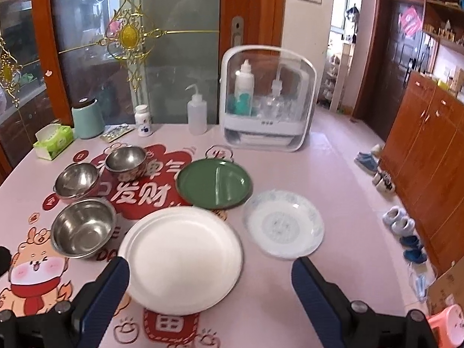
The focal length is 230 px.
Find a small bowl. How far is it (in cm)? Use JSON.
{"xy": [82, 227], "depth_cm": 45.1}
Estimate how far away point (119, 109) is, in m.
0.790
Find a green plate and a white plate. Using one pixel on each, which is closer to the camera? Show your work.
Green plate: at (208, 183), depth ≈ 56.1 cm
White plate: at (183, 254), depth ≈ 42.4 cm
Compare the depths: 42.4 < 56.1
Closer to the camera: white plate
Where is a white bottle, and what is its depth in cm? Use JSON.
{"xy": [195, 107], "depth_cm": 67.0}
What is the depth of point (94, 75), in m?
0.687
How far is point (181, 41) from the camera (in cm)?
61.7
